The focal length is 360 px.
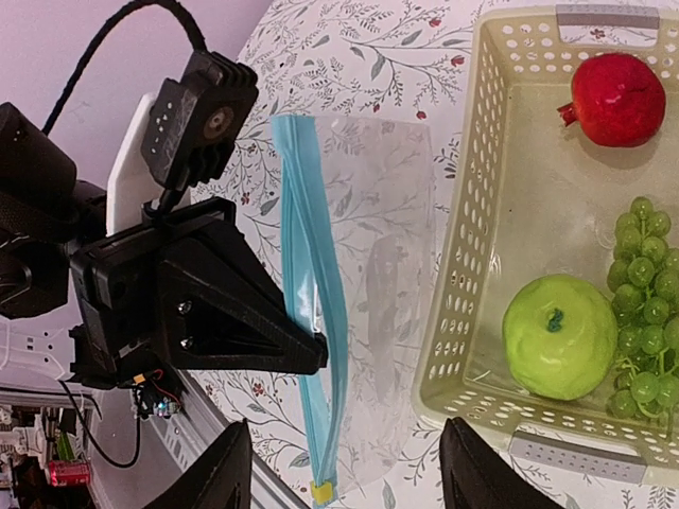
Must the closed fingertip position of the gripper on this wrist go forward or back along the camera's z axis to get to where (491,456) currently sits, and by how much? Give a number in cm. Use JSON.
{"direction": "back", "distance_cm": 2.5}

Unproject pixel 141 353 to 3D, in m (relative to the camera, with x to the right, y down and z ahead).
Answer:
(-0.293, 0.148, 0.463)

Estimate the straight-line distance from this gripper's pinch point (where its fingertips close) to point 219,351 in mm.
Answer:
87

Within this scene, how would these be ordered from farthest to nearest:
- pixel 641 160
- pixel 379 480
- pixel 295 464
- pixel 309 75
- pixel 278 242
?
pixel 309 75 → pixel 278 242 → pixel 295 464 → pixel 379 480 → pixel 641 160

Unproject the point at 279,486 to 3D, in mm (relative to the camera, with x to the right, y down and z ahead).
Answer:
(-66, 250, 328)

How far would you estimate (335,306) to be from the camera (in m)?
0.139

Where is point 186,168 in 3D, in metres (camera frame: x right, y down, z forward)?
(-0.061, -0.033, 0.130)

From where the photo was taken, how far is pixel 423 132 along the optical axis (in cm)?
32.9

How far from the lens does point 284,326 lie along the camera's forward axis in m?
0.143

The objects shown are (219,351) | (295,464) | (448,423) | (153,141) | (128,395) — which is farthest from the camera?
(128,395)

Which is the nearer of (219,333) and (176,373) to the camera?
(219,333)

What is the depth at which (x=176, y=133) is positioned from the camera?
11.7 cm

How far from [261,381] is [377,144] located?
280 mm

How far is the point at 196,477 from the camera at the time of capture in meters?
0.064

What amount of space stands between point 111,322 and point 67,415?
2.955ft

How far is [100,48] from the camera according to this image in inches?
17.46

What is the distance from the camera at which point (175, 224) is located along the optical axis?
16.1 cm

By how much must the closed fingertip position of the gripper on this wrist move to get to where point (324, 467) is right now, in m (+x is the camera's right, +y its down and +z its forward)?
(-0.010, 0.055, 0.067)

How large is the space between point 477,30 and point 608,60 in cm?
9.9

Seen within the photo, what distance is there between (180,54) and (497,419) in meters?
0.705

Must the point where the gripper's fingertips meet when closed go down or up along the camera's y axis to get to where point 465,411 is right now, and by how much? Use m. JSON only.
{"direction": "down", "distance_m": 0.041}

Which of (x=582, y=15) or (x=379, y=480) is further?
(x=379, y=480)

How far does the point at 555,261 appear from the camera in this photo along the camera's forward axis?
9.39 inches

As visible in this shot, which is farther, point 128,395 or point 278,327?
point 128,395

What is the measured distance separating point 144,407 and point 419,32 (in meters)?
0.639

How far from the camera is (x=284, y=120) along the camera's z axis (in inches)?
4.60

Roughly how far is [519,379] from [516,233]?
0.121 m
